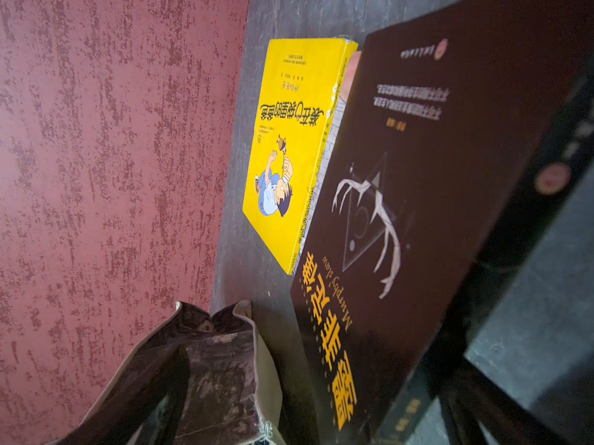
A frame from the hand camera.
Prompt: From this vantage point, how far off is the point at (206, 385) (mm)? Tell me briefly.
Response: Relative to the camera, the point at (206, 385) sits at a depth of 222 millimeters.

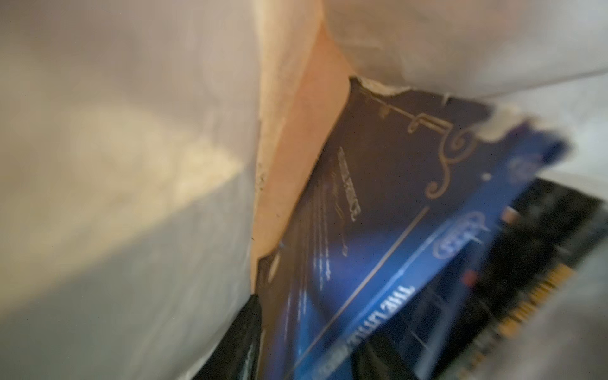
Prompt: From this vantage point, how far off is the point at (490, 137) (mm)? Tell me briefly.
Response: Relative to the camera, the point at (490, 137) sits at a depth of 43 millimeters.

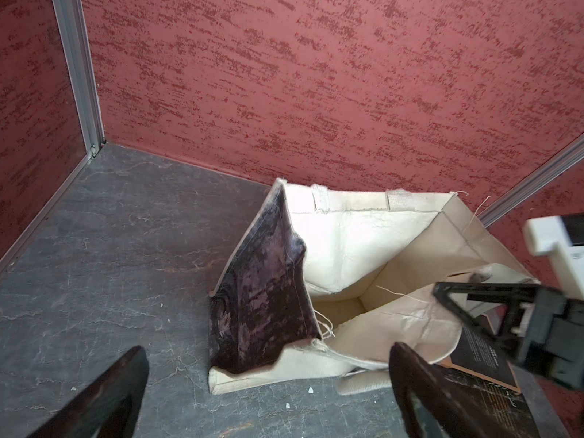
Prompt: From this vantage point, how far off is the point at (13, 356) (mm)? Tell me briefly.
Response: Relative to the camera, the point at (13, 356) sits at a depth of 295 millimeters.

